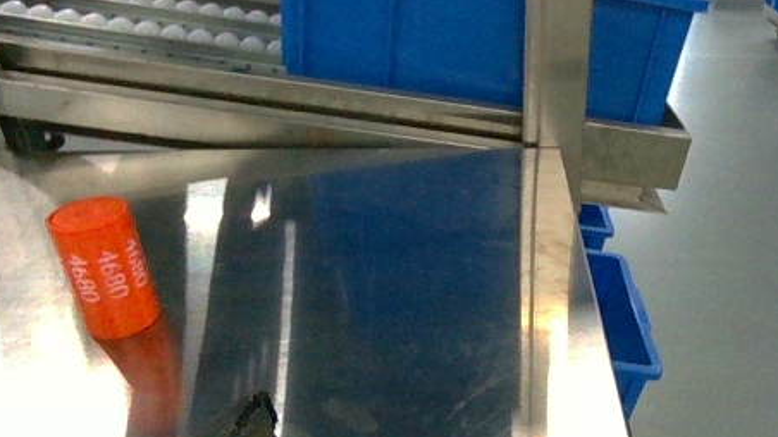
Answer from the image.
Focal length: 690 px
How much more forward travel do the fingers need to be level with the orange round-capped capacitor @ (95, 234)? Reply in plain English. The gripper's remaining advance to be level with the orange round-capped capacitor @ (95, 234) is 28.2 cm.
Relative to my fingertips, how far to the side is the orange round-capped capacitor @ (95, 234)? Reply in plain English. The arm's lateral step to align the jaws with the orange round-capped capacitor @ (95, 234) is 24.6 cm left.
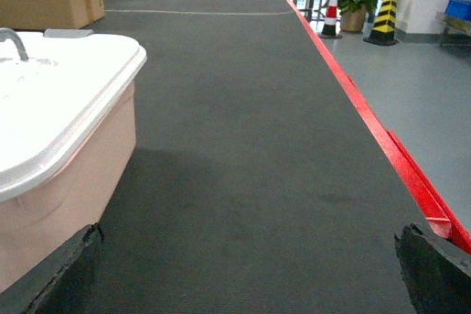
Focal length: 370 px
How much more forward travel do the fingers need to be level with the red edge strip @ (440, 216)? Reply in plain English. The gripper's remaining advance to be level with the red edge strip @ (440, 216) is 27.2 cm.
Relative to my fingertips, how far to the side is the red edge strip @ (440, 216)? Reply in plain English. The arm's lateral step to align the jaws with the red edge strip @ (440, 216) is 26.1 cm right.
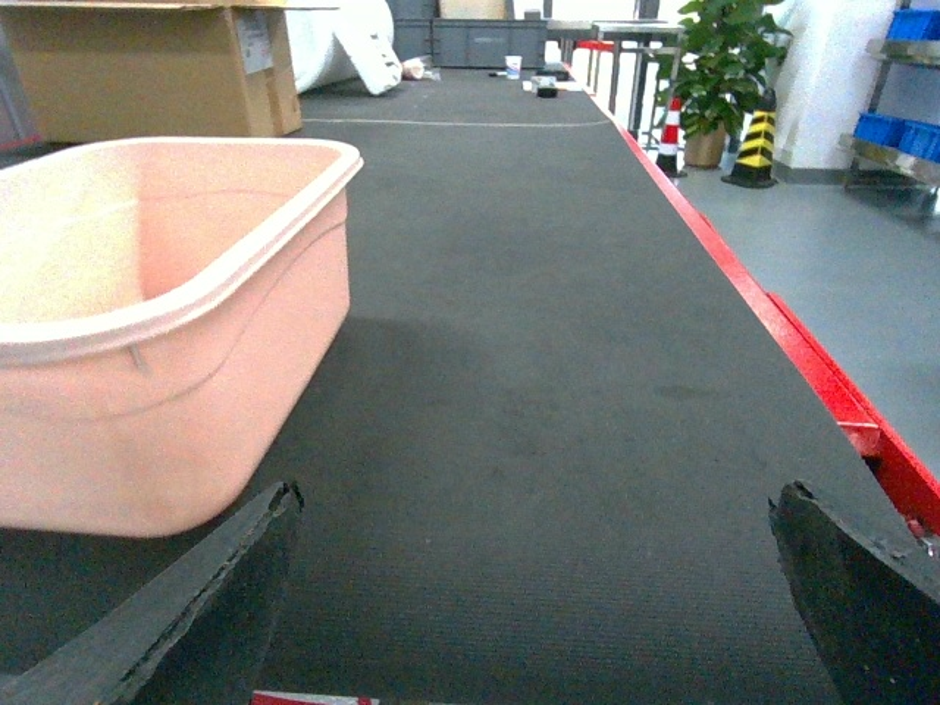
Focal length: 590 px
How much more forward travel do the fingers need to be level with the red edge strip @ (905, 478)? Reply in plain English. The gripper's remaining advance to be level with the red edge strip @ (905, 478) is 22.4 cm.
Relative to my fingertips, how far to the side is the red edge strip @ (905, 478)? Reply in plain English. The arm's lateral step to align the jaws with the red edge strip @ (905, 478) is 26.7 cm right.
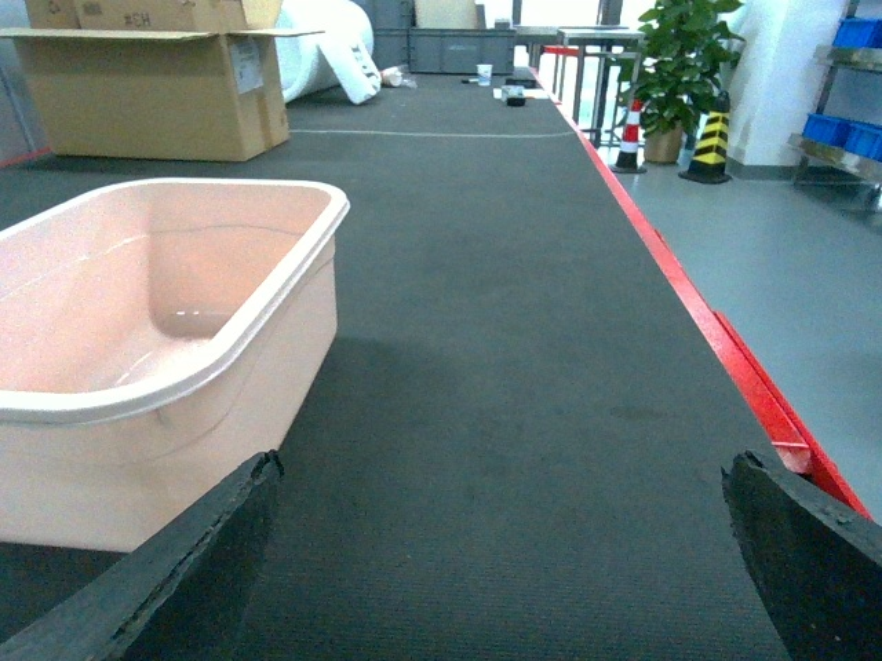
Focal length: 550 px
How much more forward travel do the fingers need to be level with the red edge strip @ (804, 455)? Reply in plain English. The gripper's remaining advance to be level with the red edge strip @ (804, 455) is 25.6 cm.
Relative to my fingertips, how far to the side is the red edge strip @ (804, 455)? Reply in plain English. The arm's lateral step to align the jaws with the red edge strip @ (804, 455) is 26.4 cm right.
